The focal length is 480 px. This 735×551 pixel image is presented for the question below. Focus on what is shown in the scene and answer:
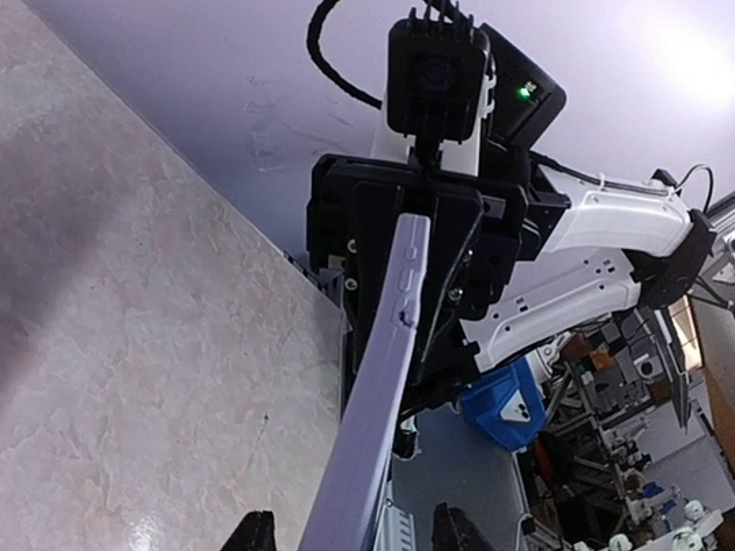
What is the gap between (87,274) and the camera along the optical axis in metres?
0.315

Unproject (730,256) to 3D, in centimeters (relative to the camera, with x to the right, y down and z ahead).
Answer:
(63.2, -3.9, 67.4)

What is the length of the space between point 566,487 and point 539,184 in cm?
340.6

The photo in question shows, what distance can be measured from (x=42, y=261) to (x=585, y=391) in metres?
3.891

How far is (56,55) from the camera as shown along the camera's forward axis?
39.8 centimetres

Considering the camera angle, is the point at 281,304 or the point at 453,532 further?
the point at 281,304

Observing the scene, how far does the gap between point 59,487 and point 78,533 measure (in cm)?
2.8

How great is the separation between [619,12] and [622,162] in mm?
219

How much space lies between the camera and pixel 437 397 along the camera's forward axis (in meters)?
0.490

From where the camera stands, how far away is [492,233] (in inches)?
8.59

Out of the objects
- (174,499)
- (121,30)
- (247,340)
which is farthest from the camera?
(121,30)

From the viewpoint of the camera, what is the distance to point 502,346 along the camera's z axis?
494 mm

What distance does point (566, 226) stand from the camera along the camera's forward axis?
35.2 cm

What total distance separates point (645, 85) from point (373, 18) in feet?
1.236

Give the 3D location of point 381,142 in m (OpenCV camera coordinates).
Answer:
(0.007, -0.063, 0.222)

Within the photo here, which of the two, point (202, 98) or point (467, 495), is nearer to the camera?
point (202, 98)

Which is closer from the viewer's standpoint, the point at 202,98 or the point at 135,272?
the point at 135,272

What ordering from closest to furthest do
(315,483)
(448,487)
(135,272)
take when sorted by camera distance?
(135,272), (315,483), (448,487)

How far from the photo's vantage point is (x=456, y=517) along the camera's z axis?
83mm

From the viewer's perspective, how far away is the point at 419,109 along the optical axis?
0.574 ft

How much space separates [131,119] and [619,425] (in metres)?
3.593

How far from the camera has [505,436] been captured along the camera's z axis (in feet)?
2.669

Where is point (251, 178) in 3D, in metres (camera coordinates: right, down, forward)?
(-0.154, -0.130, 0.622)
